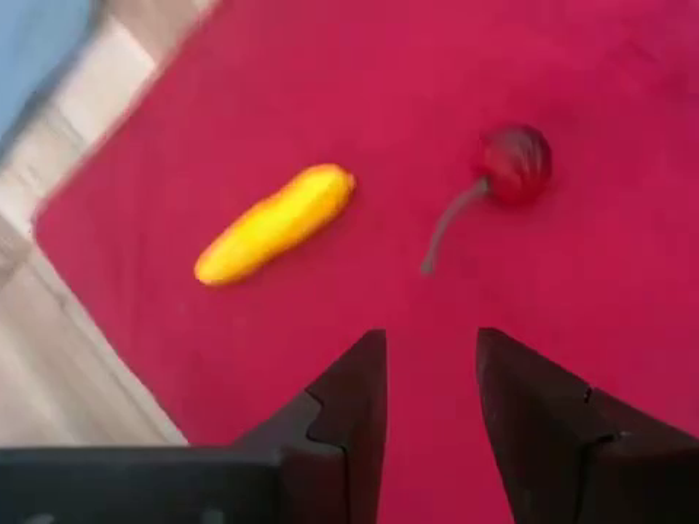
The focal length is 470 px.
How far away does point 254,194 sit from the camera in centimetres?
17.6

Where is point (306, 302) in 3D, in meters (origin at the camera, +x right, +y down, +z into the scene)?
(-0.015, 0.014, 0.171)

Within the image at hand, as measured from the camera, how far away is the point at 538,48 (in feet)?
0.49

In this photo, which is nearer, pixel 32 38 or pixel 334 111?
pixel 334 111

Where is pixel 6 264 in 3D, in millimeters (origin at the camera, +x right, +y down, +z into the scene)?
(-145, 1, 212)

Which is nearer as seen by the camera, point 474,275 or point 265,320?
point 474,275

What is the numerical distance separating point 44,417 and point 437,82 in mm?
205

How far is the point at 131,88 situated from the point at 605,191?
0.597 feet

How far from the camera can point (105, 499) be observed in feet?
0.12

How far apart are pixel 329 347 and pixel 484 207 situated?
0.07m

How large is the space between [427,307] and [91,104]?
0.16 meters

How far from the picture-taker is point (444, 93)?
158 millimetres

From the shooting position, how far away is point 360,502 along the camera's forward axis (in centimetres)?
6.6

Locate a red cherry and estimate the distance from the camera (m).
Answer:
(516,157), 0.141 m

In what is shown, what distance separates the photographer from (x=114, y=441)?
0.20 metres

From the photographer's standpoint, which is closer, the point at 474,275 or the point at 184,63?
the point at 474,275

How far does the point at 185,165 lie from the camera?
0.603ft

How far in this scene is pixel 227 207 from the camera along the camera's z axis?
17.9 cm
